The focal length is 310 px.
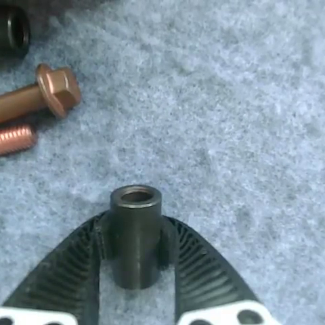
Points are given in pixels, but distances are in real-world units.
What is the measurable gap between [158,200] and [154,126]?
3.8 centimetres

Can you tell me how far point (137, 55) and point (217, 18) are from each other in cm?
3.9

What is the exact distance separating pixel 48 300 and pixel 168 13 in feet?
0.385

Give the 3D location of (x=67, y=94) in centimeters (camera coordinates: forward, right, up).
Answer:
(11.9, -3.7, 2.6)

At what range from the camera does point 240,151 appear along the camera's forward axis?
13.3 centimetres

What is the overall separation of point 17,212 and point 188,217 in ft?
0.241

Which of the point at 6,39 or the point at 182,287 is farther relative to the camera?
the point at 6,39

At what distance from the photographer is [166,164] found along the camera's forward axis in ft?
0.437

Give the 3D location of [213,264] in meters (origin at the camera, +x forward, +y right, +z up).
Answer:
(0.096, 0.016, -0.031)

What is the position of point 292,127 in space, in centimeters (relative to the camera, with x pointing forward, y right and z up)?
(13.4, 5.6, 1.5)

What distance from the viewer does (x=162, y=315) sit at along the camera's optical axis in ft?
0.448

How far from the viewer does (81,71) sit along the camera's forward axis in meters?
0.134

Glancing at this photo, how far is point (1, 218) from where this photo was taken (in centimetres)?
13.3

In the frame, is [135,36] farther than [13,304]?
Yes

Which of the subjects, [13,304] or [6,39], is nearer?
[13,304]

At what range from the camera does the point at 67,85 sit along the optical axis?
0.117m

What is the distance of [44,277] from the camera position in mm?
89

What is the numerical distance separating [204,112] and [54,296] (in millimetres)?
89

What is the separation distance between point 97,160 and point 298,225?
0.299ft

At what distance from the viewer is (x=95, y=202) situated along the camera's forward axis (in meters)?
0.134

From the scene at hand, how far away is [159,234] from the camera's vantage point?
111mm
